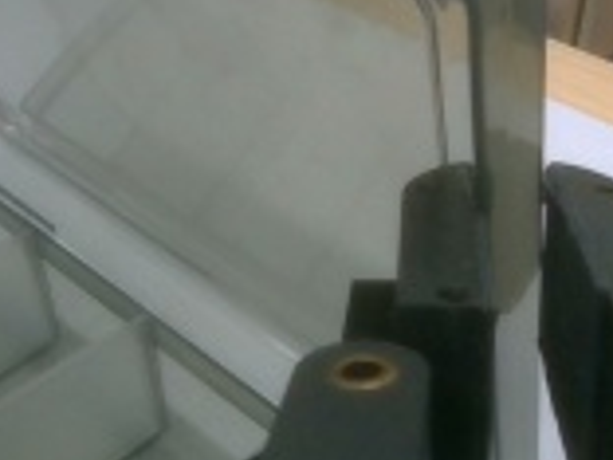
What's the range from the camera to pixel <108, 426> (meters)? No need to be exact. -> Looks like 0.22 m.
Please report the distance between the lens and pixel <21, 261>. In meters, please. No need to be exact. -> It's 0.24 m away.
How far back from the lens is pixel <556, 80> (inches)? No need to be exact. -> About 17 in.
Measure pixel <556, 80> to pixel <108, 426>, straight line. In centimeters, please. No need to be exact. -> About 31 cm apart.
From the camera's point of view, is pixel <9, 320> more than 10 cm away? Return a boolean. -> True
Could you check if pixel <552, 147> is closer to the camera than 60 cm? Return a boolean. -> True
